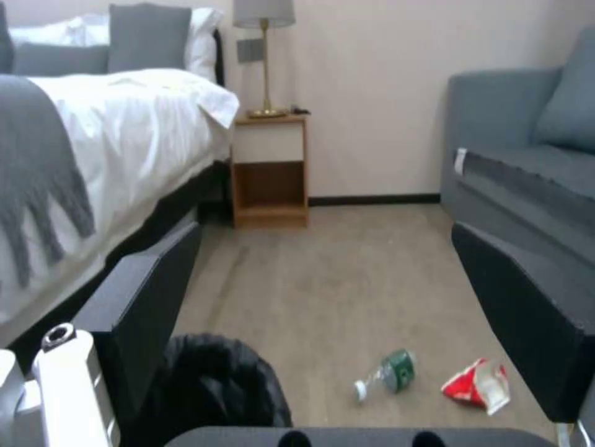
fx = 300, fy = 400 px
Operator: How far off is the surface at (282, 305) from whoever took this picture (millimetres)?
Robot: About 1034 millimetres.
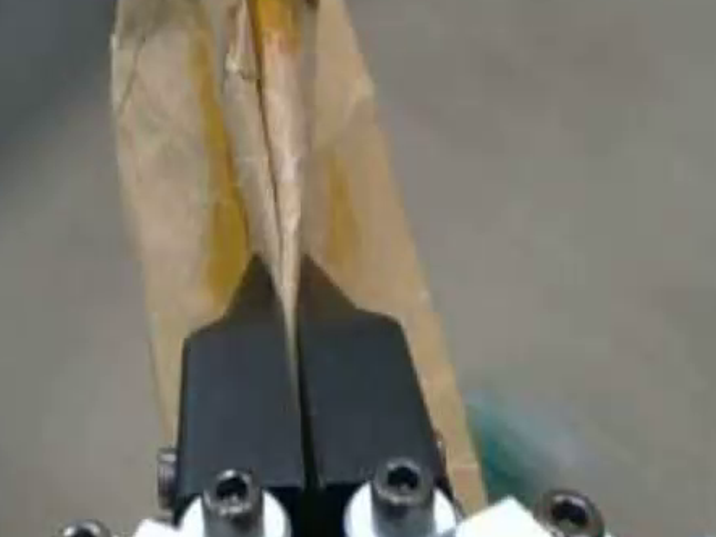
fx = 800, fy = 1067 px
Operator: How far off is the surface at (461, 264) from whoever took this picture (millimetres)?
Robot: About 713 millimetres.
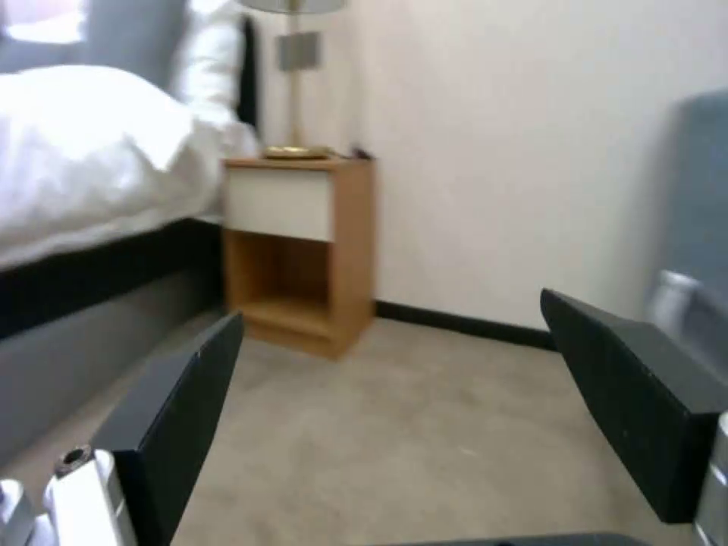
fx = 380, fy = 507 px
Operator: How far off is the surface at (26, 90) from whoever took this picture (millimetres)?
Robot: About 755 millimetres.
